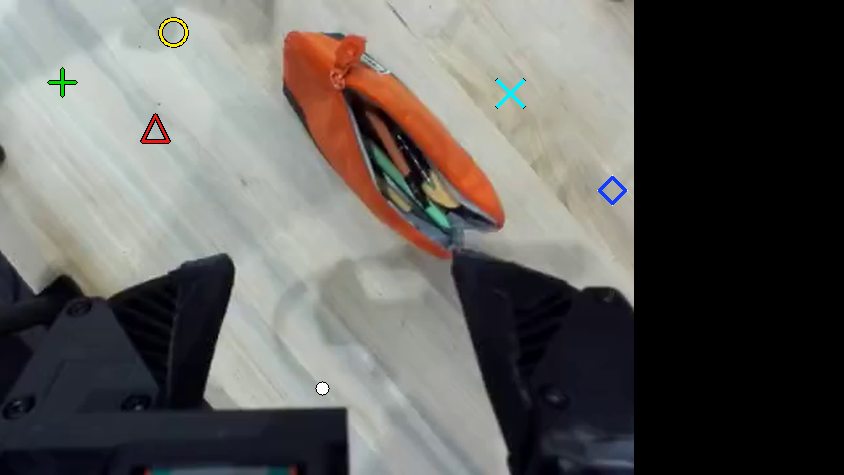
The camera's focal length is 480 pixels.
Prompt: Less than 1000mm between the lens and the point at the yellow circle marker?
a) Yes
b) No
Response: a

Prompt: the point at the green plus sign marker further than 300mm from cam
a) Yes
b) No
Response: a

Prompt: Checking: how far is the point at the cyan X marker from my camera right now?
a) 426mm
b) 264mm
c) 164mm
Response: a

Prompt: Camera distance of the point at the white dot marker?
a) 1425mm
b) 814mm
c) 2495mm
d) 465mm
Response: d

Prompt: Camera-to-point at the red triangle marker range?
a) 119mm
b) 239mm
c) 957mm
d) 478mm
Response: d

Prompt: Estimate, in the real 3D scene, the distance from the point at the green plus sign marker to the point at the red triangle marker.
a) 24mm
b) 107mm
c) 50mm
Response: b

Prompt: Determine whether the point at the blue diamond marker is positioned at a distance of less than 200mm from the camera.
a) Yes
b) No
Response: b

